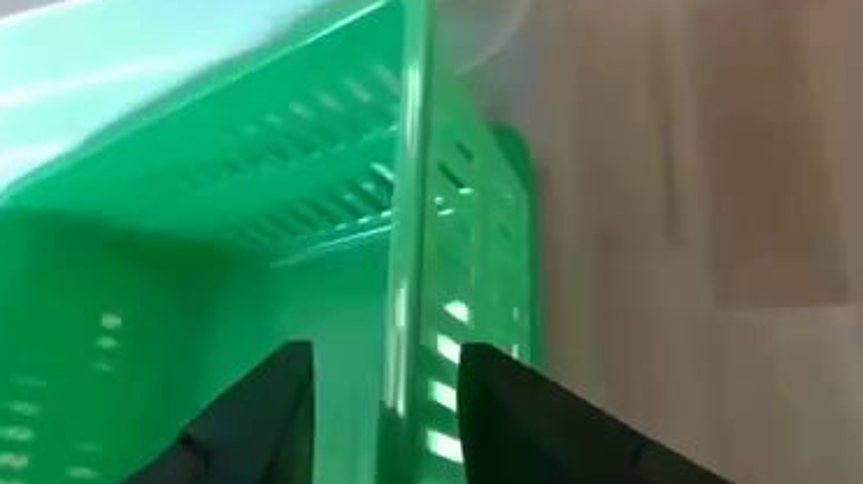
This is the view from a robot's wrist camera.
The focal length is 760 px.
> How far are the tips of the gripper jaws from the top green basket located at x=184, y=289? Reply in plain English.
0.157 m away.
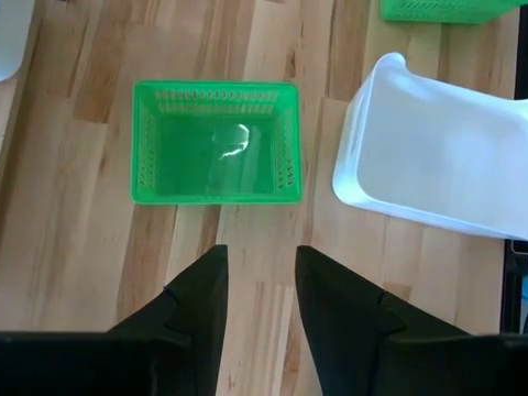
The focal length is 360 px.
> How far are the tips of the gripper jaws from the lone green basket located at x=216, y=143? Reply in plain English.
0.284 m away.
